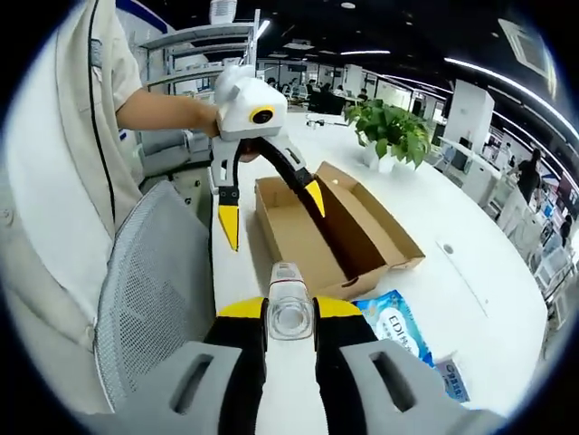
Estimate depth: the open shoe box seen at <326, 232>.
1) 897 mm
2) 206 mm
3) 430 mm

3

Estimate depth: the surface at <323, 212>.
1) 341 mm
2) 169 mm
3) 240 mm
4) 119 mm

3

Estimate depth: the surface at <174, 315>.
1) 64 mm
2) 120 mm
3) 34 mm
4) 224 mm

4

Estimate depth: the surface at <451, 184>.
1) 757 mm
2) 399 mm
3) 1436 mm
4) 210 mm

1

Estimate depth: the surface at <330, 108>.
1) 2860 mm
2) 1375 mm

1

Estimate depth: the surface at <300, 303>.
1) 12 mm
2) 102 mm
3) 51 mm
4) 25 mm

2

